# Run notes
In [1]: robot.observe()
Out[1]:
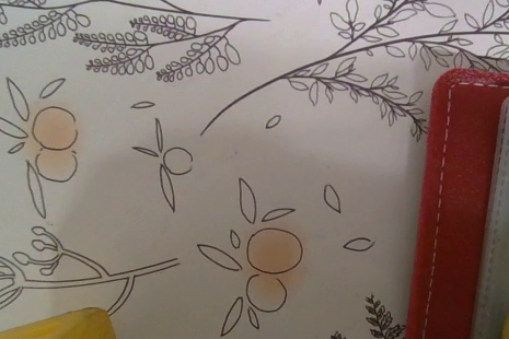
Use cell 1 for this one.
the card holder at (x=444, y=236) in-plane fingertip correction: 26 mm to the right / 19 mm up
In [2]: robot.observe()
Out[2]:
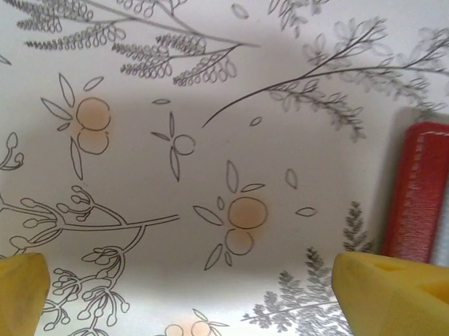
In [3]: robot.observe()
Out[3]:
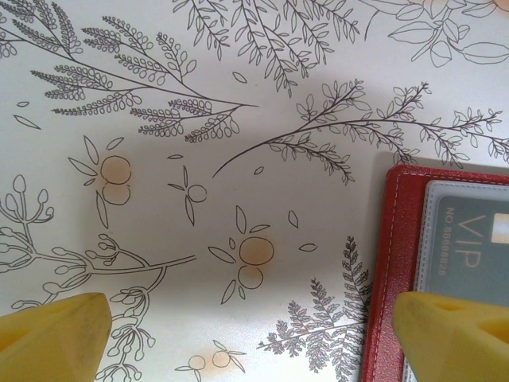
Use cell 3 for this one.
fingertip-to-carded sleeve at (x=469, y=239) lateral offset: 75 mm to the right
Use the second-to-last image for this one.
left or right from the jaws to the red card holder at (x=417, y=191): right
